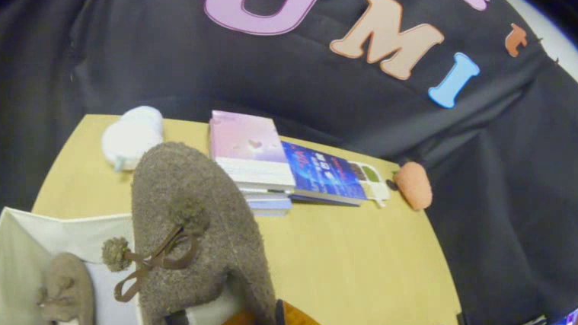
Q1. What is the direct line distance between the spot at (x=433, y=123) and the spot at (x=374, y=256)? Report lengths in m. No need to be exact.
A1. Best guess: 0.79 metres.

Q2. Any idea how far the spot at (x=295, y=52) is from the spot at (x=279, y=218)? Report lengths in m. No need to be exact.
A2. Around 0.55 metres.

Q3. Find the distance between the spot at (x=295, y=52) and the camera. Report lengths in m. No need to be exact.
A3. That's 0.69 metres.

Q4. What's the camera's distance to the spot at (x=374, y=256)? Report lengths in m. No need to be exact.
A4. Looks like 0.56 metres.

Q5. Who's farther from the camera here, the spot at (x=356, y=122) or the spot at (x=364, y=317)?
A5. The spot at (x=356, y=122) sits farther back.

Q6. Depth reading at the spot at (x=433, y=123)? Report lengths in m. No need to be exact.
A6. Somewhere near 0.99 metres.

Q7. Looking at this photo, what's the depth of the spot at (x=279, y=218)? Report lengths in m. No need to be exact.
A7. Somewhere near 0.52 metres.

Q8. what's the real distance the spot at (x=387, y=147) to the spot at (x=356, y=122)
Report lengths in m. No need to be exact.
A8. approx 0.23 metres

